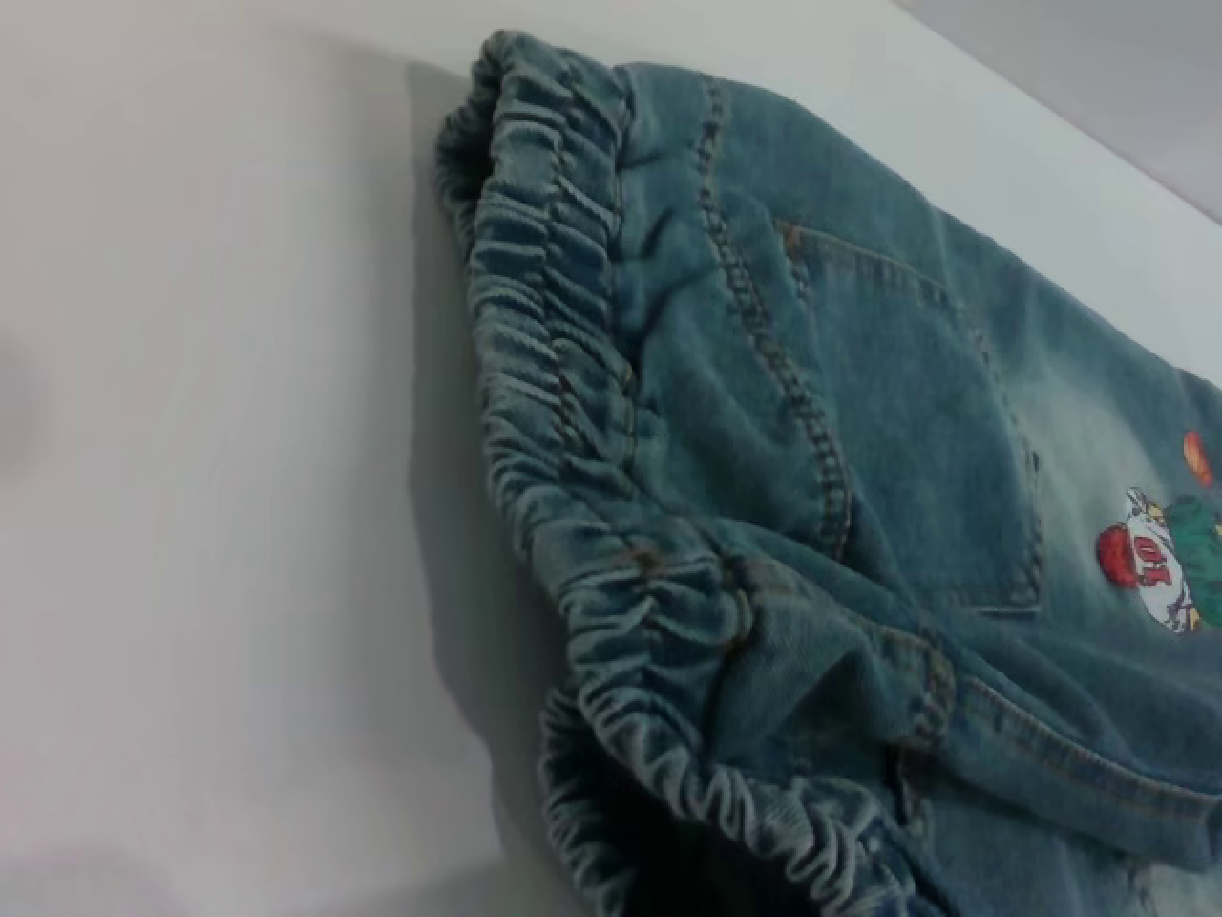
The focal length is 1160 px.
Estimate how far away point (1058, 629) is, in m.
0.401
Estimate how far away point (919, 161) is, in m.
0.464
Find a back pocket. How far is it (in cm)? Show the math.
Pixel: (944, 469)
Opposite edges: (882, 256), (982, 610)
Apparent span = √((982 − 882)² + (610 − 256)²) = 368 px
True span ≈ 12.4 cm
Depth = focal length × true span ÷ apparent span = 1160 × 12.4 ÷ 368 = 39.1 cm
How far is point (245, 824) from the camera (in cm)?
20.1
